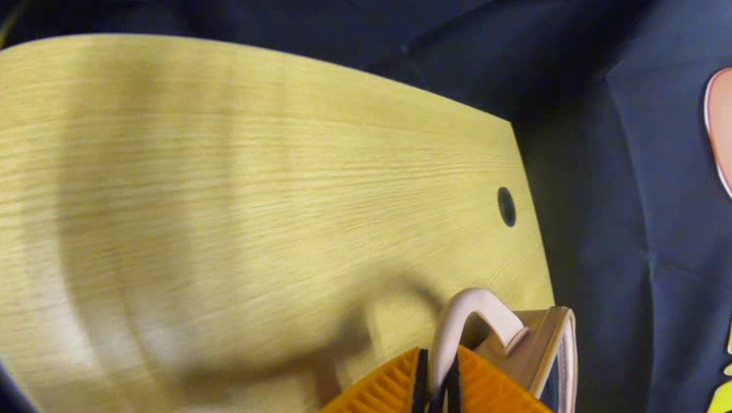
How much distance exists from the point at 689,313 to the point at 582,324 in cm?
18.5

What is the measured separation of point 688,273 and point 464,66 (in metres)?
0.467

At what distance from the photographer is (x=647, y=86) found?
10.58 inches

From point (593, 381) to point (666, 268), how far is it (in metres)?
0.281

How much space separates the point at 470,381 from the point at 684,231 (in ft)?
1.363

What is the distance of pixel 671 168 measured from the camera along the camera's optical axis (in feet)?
0.883

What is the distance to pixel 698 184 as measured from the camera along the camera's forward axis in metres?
0.243

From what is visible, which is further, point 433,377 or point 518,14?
point 518,14

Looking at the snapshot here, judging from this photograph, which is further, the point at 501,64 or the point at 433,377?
the point at 501,64

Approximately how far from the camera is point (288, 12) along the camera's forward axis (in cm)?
31.2

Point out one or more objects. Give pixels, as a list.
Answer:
- suitcase (553, 352)

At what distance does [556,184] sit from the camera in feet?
1.275

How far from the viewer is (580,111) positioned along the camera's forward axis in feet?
1.128

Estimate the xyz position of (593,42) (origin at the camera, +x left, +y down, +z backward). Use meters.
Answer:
(-0.293, -0.267, -0.302)

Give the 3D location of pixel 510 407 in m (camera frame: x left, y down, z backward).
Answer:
(-0.043, 0.077, -0.078)

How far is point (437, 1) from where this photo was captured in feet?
0.963

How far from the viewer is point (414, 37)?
0.350 metres
